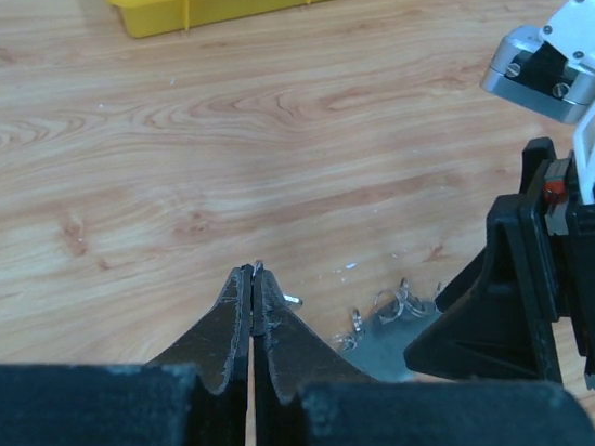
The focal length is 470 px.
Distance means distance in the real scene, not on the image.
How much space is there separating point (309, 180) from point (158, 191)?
0.12 metres

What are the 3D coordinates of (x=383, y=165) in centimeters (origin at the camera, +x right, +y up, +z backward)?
(7.3, 5.0, -41.4)

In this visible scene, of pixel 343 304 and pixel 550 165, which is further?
pixel 343 304

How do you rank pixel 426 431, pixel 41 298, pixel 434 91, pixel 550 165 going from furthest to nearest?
pixel 434 91 → pixel 41 298 → pixel 550 165 → pixel 426 431

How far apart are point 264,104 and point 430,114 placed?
0.16m

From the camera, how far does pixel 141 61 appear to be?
15.85 inches

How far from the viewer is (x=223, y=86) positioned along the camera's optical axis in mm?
411

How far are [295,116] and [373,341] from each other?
20.1cm

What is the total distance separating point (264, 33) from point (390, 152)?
0.541 feet

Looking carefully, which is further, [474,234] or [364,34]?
[364,34]

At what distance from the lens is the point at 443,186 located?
1.372 feet

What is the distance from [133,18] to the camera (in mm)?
384

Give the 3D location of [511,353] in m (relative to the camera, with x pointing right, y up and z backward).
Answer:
(0.097, -0.060, -0.223)

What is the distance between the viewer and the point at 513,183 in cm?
43.6

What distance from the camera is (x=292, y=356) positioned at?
8.3 centimetres

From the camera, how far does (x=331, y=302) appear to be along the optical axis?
356 mm

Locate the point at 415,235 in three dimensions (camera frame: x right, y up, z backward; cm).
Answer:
(9.6, -1.0, -39.4)

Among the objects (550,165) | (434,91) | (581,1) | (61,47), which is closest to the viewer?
(581,1)

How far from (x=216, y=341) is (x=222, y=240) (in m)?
0.27

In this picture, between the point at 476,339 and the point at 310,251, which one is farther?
the point at 310,251

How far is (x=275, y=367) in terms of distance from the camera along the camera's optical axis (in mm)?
77

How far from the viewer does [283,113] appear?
0.41m

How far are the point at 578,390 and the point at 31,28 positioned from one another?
1.765ft
